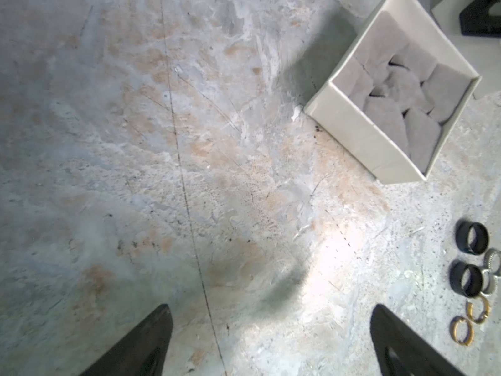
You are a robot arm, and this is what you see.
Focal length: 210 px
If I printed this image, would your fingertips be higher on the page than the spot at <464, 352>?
yes
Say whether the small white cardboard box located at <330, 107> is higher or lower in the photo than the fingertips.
higher
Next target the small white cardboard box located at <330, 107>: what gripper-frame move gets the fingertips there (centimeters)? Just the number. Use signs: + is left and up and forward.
-3.1, 7.5, 5.6
